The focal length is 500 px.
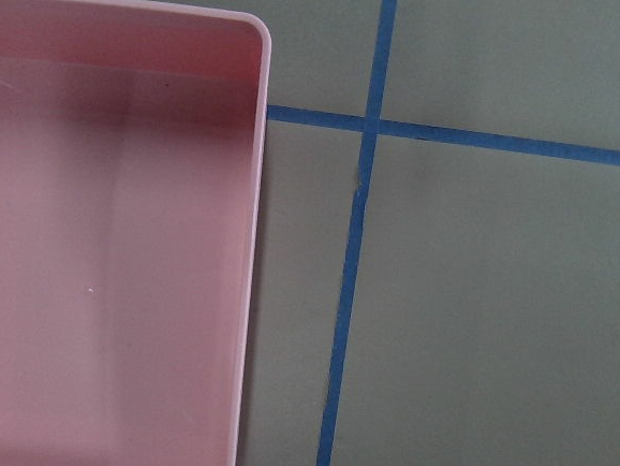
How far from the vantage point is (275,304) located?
1.165 ft

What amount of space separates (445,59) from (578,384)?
0.254m

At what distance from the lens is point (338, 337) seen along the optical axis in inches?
14.11

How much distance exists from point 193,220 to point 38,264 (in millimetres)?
115

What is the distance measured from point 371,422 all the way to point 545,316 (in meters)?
0.148

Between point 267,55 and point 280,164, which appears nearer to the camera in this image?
point 267,55

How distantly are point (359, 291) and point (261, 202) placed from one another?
0.095 m

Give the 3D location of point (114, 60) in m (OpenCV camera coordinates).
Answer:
(-0.128, -0.113, 0.326)

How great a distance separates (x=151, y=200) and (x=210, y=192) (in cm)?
4.2

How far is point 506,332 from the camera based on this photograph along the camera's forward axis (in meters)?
0.360

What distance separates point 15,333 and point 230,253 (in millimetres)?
165

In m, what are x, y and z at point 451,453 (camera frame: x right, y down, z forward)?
(0.105, 0.164, 0.367)

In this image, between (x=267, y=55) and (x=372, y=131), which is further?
(x=372, y=131)

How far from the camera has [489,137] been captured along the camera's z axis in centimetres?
34.8

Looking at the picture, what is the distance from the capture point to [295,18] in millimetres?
339

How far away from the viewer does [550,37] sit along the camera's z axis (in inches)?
13.50

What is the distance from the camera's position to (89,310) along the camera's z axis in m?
0.353

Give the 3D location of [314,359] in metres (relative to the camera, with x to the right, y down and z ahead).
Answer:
(0.004, 0.092, 0.359)

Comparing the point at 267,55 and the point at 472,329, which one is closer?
the point at 267,55

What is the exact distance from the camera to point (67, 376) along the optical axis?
0.356 m

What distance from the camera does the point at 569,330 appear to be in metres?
0.360
